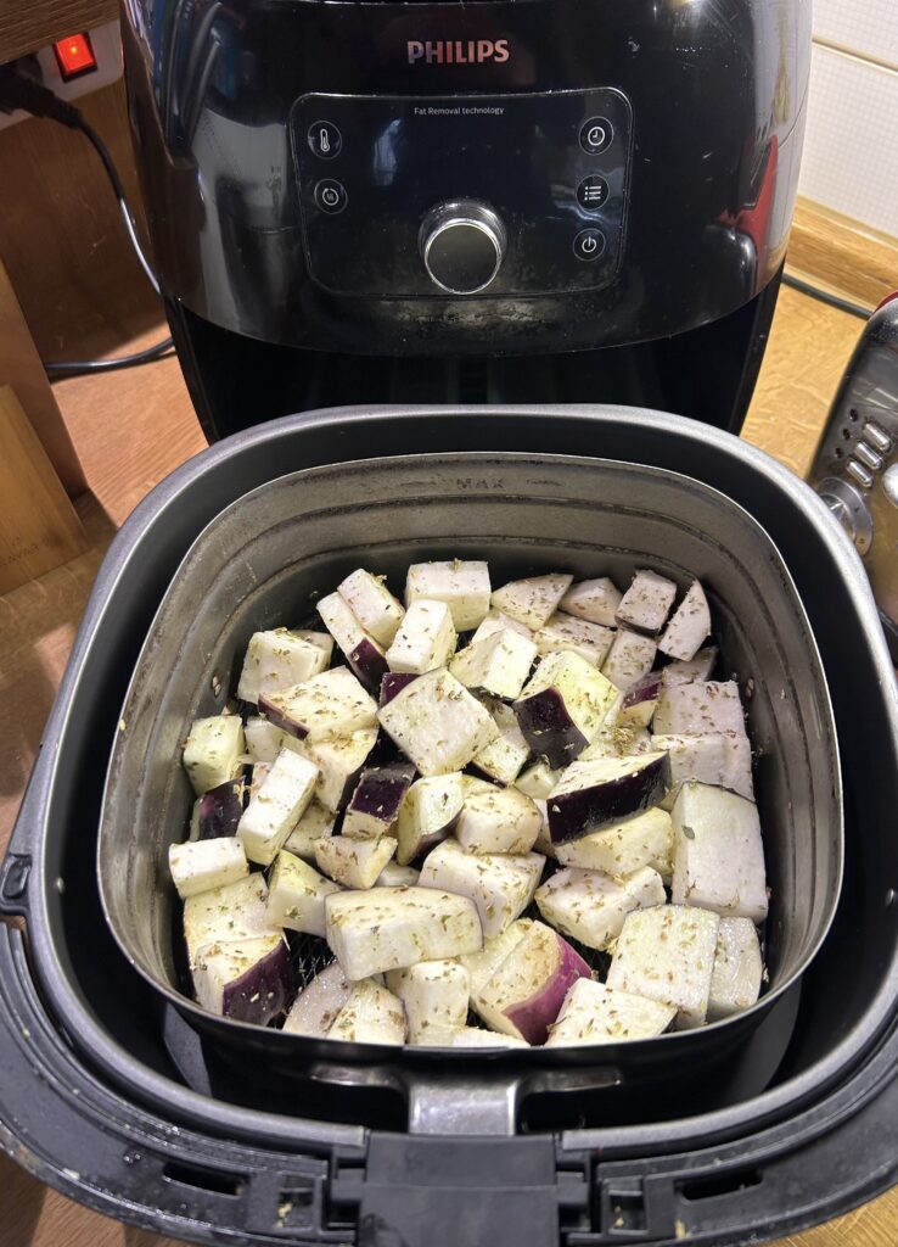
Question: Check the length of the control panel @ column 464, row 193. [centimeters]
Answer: 12.9 cm

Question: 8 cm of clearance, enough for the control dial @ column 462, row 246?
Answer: yep

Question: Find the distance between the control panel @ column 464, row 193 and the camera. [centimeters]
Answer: 62.1 cm

